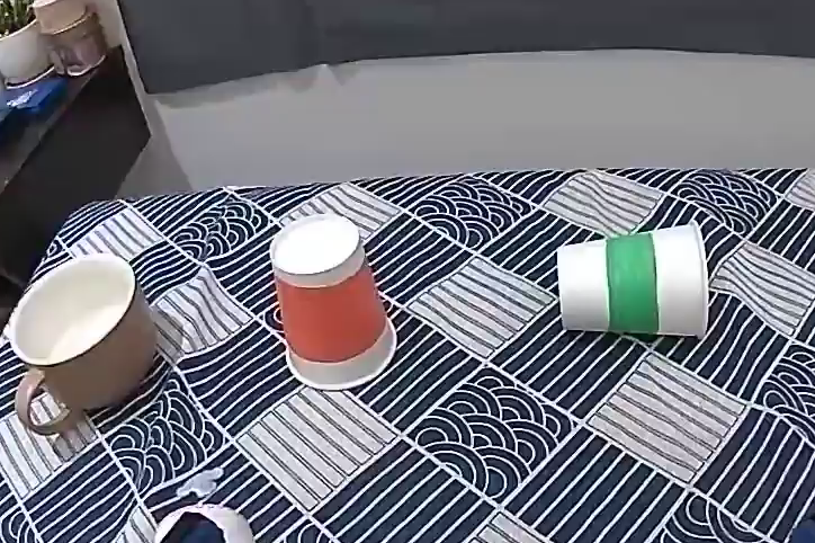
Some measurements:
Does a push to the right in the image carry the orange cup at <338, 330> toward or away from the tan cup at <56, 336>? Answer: away from
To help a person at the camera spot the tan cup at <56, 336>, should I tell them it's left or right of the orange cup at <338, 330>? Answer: left
